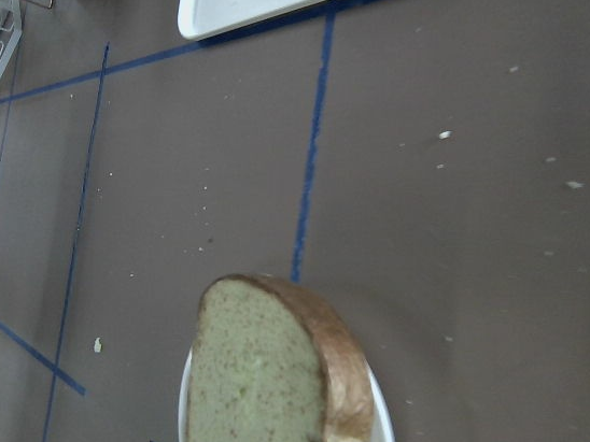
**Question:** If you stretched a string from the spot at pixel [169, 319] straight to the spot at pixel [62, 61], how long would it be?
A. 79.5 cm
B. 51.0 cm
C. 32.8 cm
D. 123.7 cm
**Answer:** B

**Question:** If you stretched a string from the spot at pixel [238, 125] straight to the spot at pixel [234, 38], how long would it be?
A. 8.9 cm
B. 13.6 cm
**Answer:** A

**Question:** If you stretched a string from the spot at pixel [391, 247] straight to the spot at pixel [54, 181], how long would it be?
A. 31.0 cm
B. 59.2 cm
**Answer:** B

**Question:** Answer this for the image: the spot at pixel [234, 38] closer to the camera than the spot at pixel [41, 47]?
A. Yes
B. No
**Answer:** A

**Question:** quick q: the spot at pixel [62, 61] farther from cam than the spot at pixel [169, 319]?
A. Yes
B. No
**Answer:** A

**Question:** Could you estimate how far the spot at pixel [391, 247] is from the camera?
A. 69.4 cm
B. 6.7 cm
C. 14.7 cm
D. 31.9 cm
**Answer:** D

